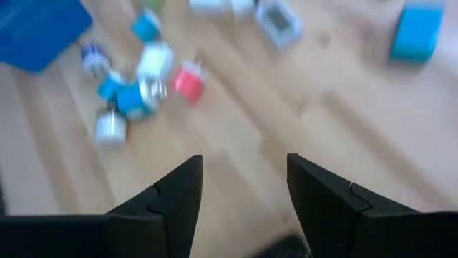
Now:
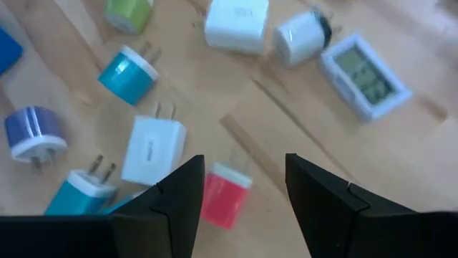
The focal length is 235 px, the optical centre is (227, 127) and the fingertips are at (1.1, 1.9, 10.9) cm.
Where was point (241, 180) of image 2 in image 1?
[197, 72]
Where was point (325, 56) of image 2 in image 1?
[256, 11]
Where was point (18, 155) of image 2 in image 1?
[86, 66]
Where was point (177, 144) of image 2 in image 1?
[167, 59]
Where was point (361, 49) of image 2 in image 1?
[278, 3]
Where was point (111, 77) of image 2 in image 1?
[136, 24]
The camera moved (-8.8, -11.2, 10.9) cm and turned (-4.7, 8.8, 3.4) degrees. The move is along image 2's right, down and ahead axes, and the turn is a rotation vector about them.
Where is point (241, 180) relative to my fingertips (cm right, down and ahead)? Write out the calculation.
Same point in image 1: (197, 72)
Lens distortion: small
Corrected for the turn = (197, 72) rotated by (4.7, -8.8, -3.4) degrees = (154, 52)
Parallax in y = 52 - 180 = -128 px
Pixels from centre = 52 - 127 = -75 px
Depth = (focal length · move down - pixels from centre · move ahead) / parallax = (235 · (-11.2) - (-75) · 10.9) / (-128) = (-2632 - (-817.5)) / (-128) = -1814.5 / (-128) = 14.2 cm
Right of the camera = (x - centre x) · depth / focal length = (241 - 227) · 14.2 / 235 = 0.8 cm
Down from the camera = (y - centre y) · depth / focal length = (180 - 127) · 14.2 / 235 = 3.2 cm
Offset = (right, down, depth) - fingertips = (0.8, 3.2, 14.2) - (1.1, 1.9, 10.9) = (-0.3, 1.3, 3.3) cm
Between the fingers? no
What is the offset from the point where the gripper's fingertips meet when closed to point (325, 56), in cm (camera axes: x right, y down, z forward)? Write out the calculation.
Same point in image 1: (256, 11)
Lens distortion: small
Corrected for the turn = (256, 11) rotated by (4.7, -8.8, -3.4) degrees = (212, -14)
Parallax in x = 212 - 325 = -113 px
Pixels from centre = 212 - 227 = -15 px
Depth = (focal length · move right - pixels from centre · move ahead) / parallax = (235 · (-8.8) - (-15) · 10.9) / (-113) = (-2068 - (-163.5)) / (-113) = -1904.5 / (-113) = 16.9 cm
Right of the camera = (x - centre x) · depth / focal length = (325 - 227) · 16.9 / 235 = 7.0 cm
Down from the camera = (y - centre y) · depth / focal length = (56 - 127) · 16.9 / 235 = -5.1 cm
Offset = (right, down, depth) - fingertips = (7.0, -5.1, 16.9) - (1.1, 1.9, 10.9) = (5.9, -7.0, 6.0) cm
Between the fingers? no
